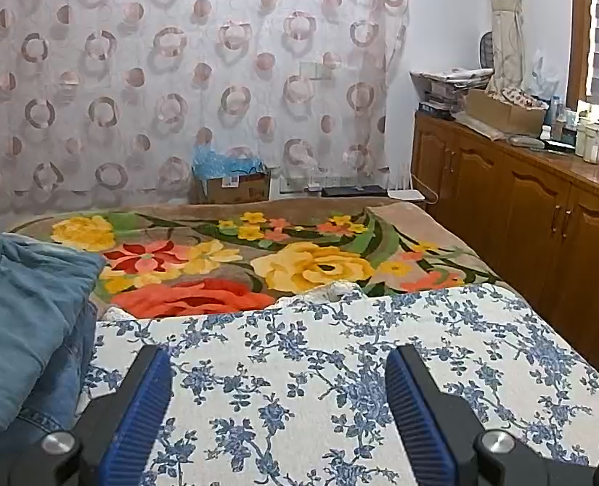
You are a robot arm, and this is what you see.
**Question:** Find the depth of the cardboard box near (231, 186). Tell me briefly.
**Answer:** It's 1.97 meters away.

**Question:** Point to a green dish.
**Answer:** There isn't a green dish in this view.

**Question:** Find a flowered blanket. Give the pixel, then the depth in m.
**Answer:** (256, 258), 1.25 meters

**Question:** Point to a blue-flowered white cover, then give the depth in m.
**Answer:** (300, 476), 0.32 meters

